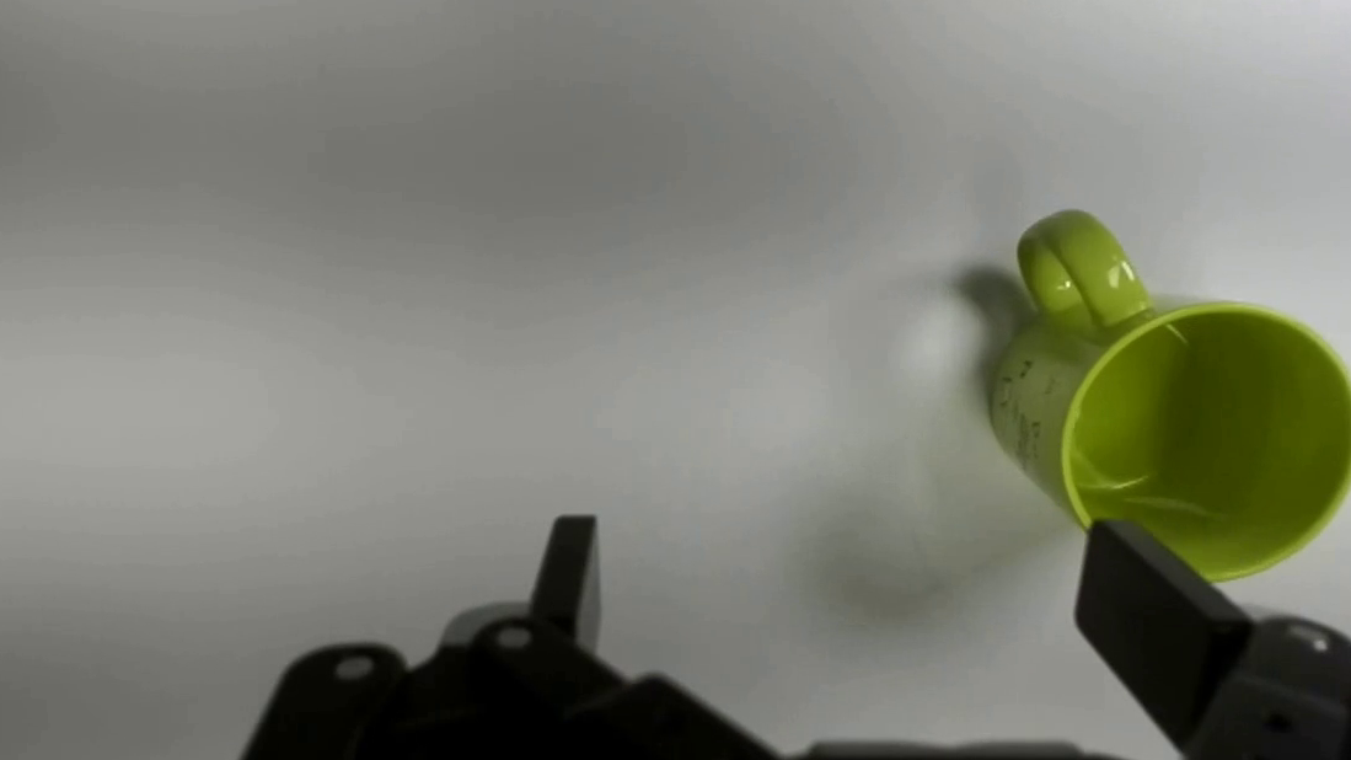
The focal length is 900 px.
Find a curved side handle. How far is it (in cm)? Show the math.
Position in the image: (1078, 273)
Edges: (1032, 297), (1121, 250)
Apparent size = sqrt((1121 - 1032)^2 + (297 - 250)^2) = 101 px
True size: about 3.3 cm
Distance from the camera = focal length * true size / apparent size = 900 * 3.3 / 101 = 29.4 cm
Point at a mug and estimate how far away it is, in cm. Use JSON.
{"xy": [1177, 411], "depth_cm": 33.2}
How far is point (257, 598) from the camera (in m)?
0.43
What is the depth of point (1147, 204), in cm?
34.1
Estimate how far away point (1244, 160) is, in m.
0.33
